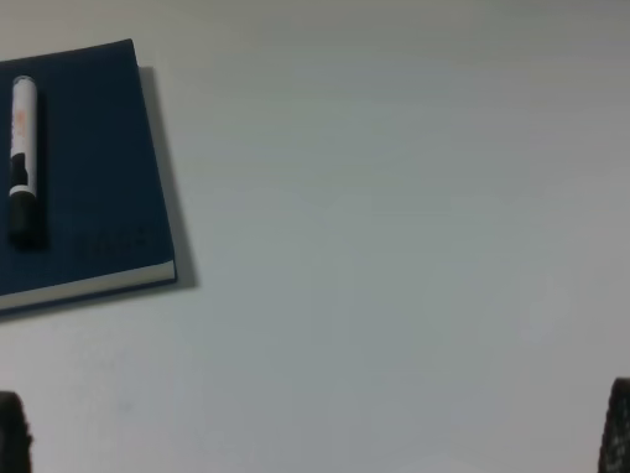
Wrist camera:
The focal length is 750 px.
How much distance separates the camera from the surface at 300,266 (cm)? Number only.
Answer:
45.5
How much farther than the surface at 191,329 is the surface at 535,115 from the camera (cm)? Number only.
Answer:
11.8
How distant is the surface at 295,175 from the surface at 116,40 (cm)? Number only.
Answer:
19.7
